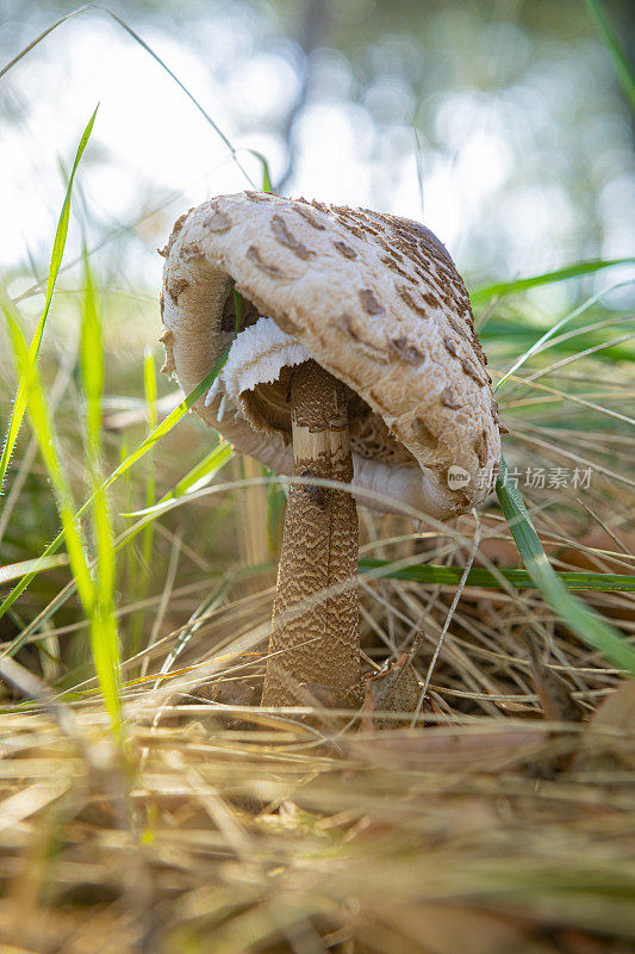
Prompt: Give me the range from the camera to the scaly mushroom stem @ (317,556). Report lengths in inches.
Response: about 10.5 inches

